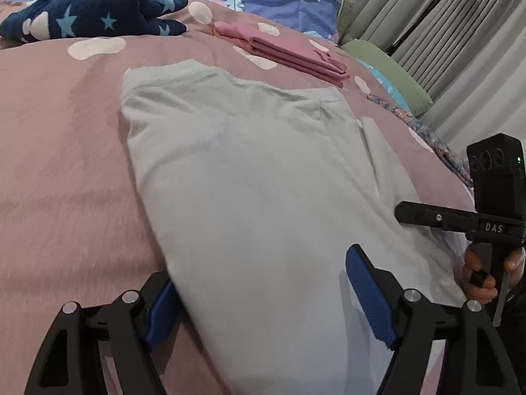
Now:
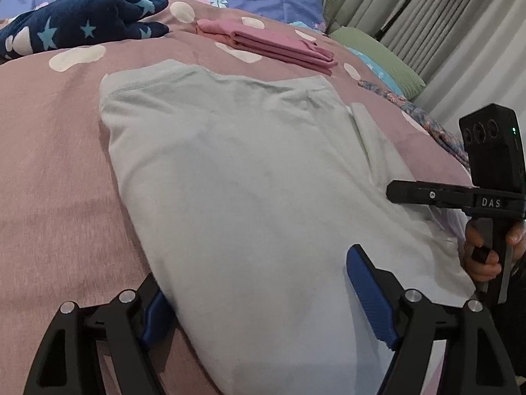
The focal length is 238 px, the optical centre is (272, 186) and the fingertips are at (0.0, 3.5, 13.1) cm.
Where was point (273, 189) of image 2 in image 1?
[285, 192]
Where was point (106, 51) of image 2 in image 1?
[126, 44]
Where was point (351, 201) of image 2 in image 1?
[355, 207]
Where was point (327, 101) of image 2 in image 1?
[338, 112]
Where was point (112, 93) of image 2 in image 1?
[135, 88]
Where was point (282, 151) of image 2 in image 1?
[296, 157]
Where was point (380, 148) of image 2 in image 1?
[387, 163]
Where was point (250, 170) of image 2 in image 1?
[266, 172]
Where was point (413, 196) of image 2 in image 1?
[420, 218]
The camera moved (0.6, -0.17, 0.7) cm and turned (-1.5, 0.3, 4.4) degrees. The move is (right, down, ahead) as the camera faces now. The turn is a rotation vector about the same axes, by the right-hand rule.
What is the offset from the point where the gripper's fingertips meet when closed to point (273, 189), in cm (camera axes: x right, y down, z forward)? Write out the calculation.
Match in image 1: (285, 192)
Lens distortion: small
With the camera's turn undone = (285, 192) rotated by (1.5, -0.3, -4.4) degrees = (284, 185)
Shift in x = 284 − 273 = 11 px
Pixels from centre = 284 − 272 = 12 px
Depth = (focal length × move right − pixels from centre × move ahead) / shift = (238 × 0.6 − 12 × 0.7) / 11 = (142.8 − 8.4) / 11 = 134.4 / 11 = 12.2 cm
Right of the camera = (x − centre x) × depth / focal length = (273 − 272) × 12.2 / 238 = 0.1 cm
Down from the camera = (y − centre y) × depth / focal length = (189 − 186) × 12.2 / 238 = 0.2 cm
From the fingertips = (right, down, depth) − fingertips = (0.1, 0.2, 12.2) − (0.0, 3.5, 13.1) = (0.1, -3.3, -0.9) cm
Would closing now pinch that exact spot? no
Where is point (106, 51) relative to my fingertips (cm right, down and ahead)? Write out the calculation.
Match in image 1: (126, 44)
Lens distortion: too large to triangulate
Depth ≈ 17.1 cm
Right of the camera ≈ -17.3 cm
Down from the camera ≈ -13.9 cm
From the fingertips = (right, down, depth) − fingertips = (-17.3, -13.9, 17.1) − (0.0, 3.5, 13.1) = (-17.3, -17.4, 4.0) cm
Would closing now pinch that exact spot? no
